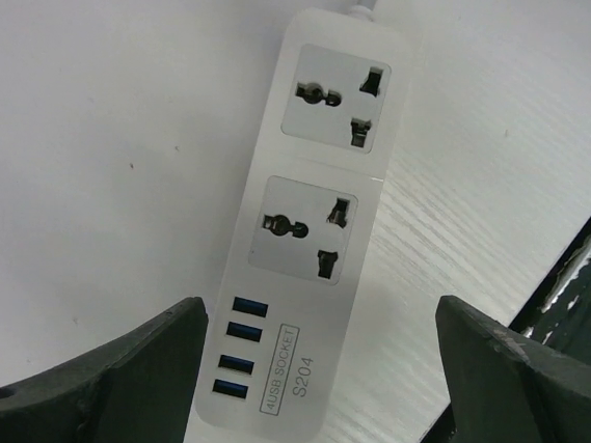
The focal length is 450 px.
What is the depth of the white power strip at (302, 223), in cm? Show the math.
True size ≈ 4.7 cm
Opposite edges: (240, 208), (367, 240)
Size in the image = √((367 - 240)² + (240 - 208)²) = 131 px
Distance = focal length × true size / size in the image = 450 × 4.7 / 131 = 16.1 cm
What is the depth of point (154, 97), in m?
0.190
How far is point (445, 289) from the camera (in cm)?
19.5
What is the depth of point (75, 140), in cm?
19.0
